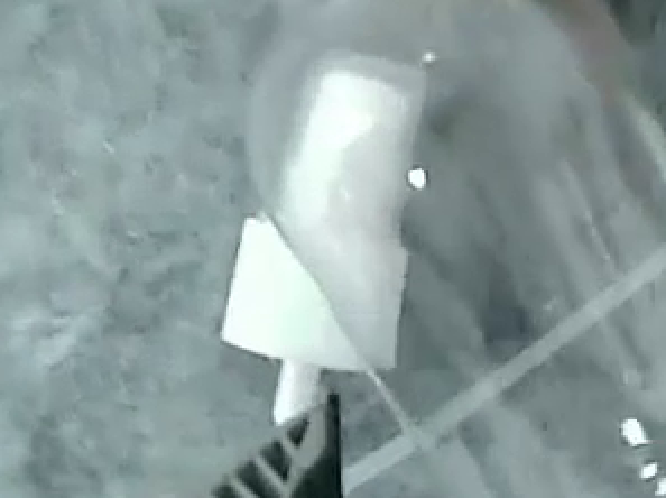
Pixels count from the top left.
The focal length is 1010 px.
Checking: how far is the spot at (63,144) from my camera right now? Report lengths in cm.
~15.3 centimeters
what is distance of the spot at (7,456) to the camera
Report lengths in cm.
~15.8 centimeters
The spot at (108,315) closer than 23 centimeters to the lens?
yep
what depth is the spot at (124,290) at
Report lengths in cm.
~15.3 centimeters
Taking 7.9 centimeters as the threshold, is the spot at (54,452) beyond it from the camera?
yep
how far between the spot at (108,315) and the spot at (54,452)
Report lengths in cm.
~2.3 centimeters
